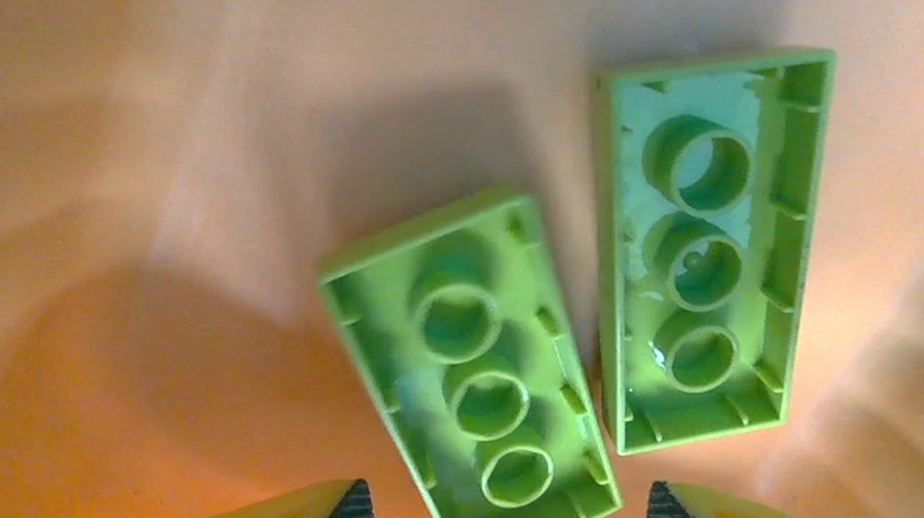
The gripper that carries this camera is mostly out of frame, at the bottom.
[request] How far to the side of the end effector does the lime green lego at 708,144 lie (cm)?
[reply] Right by 3.0cm.
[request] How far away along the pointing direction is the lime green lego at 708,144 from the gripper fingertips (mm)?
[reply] About 26mm.
